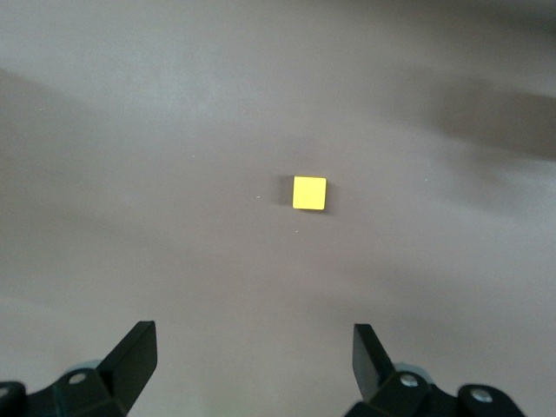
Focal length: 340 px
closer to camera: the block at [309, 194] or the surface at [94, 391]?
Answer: the surface at [94, 391]
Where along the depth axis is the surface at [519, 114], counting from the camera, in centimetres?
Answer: 54 cm
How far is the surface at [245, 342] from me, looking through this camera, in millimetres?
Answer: 621 mm
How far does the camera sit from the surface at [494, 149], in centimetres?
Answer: 55 cm
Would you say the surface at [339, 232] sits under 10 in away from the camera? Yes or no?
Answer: no
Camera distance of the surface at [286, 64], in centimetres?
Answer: 55 cm
